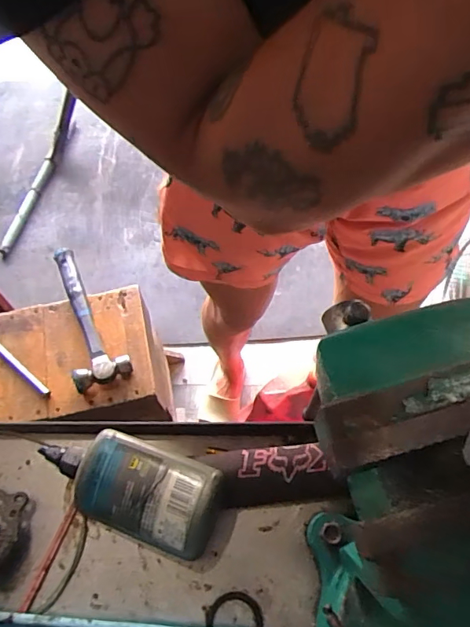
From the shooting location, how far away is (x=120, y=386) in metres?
0.882

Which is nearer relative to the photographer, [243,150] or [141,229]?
[243,150]

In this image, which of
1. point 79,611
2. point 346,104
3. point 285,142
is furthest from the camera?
point 79,611

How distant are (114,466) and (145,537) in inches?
2.06

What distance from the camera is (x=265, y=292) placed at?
2.537 feet

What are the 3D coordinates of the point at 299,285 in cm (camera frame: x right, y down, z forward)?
(19.8, -8.6, 144.8)

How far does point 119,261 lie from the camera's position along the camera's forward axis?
1.552m

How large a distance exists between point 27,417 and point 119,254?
0.819 metres

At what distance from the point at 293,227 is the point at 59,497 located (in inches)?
10.61

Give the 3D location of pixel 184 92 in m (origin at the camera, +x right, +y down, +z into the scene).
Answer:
(-0.021, -0.092, 0.194)

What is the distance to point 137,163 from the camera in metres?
1.831

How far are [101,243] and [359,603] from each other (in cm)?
149.3

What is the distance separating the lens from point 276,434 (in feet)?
1.244

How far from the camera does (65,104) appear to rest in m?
1.939

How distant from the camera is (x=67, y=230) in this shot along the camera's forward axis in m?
1.662

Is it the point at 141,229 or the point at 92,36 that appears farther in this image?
the point at 141,229

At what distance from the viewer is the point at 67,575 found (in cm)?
33.1

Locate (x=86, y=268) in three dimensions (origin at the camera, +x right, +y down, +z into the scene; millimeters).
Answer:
(-476, -145, 1499)

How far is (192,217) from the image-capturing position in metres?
0.567

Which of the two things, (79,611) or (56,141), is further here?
(56,141)

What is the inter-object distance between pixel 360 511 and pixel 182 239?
41.7 cm

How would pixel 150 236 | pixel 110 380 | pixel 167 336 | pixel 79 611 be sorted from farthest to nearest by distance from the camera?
pixel 150 236
pixel 167 336
pixel 110 380
pixel 79 611

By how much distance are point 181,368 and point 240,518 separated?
996 mm
